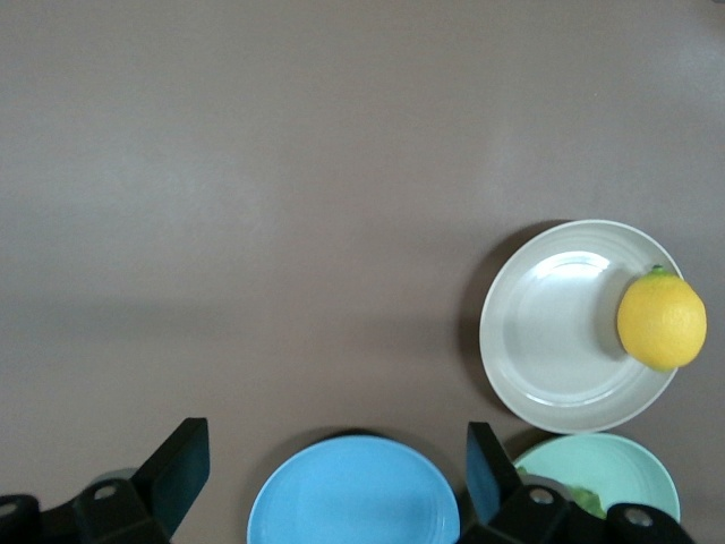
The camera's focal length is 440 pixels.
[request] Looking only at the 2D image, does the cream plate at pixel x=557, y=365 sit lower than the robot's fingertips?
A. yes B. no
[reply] B
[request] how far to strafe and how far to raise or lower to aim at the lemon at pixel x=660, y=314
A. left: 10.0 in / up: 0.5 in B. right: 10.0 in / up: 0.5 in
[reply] B
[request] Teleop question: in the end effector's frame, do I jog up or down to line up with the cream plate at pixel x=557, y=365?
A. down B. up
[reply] A
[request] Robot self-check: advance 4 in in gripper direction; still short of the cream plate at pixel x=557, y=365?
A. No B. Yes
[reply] B
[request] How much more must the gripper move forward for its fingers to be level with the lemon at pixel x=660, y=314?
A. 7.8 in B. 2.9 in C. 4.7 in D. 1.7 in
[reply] A
